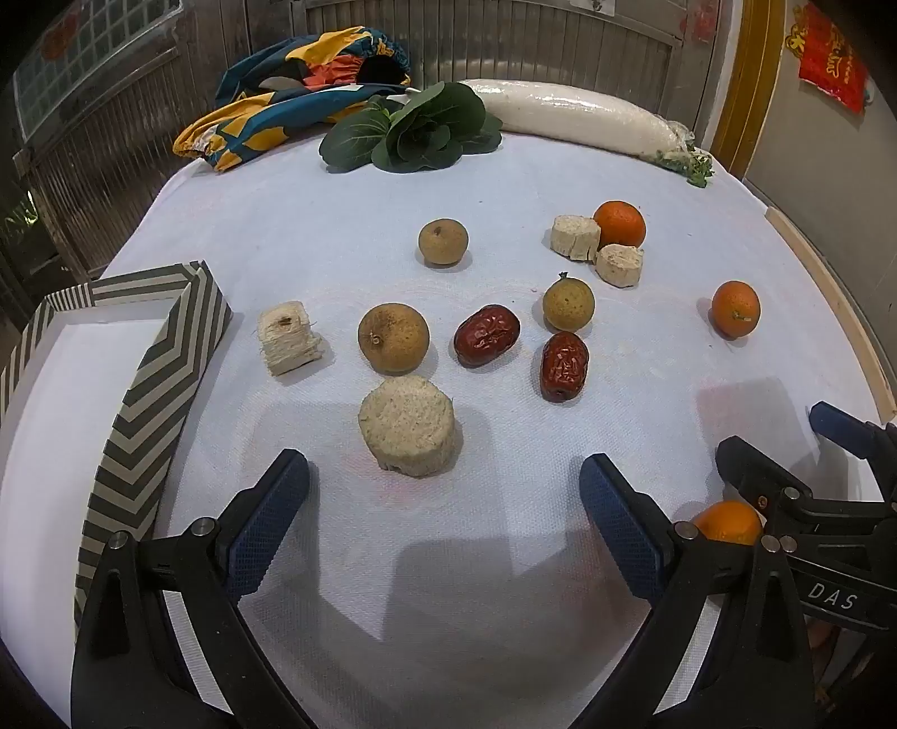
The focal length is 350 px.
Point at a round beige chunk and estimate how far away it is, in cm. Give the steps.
Position in the image: (406, 421)
Edge pixels: (398, 377), (418, 477)
Size in the image = √((418 − 398)² + (477 − 377)²) = 102 px
Physical size ≈ 3.3 cm
Depth = focal length × physical size ÷ size in the image = 350 × 3.3 ÷ 102 = 11.3 cm
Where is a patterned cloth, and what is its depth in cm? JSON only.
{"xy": [253, 110], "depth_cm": 27.3}
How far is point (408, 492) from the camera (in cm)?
11.0
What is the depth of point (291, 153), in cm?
29.6
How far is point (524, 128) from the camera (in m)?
0.303
